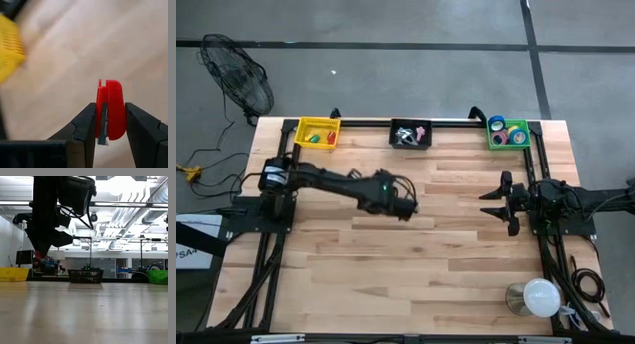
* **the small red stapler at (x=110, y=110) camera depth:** 9 centimeters
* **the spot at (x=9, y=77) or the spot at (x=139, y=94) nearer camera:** the spot at (x=139, y=94)
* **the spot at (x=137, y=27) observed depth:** 18 centimeters
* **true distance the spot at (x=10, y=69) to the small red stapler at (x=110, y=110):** 28 centimeters
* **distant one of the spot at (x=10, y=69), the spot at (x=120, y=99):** the spot at (x=10, y=69)
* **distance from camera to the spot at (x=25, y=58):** 30 centimeters
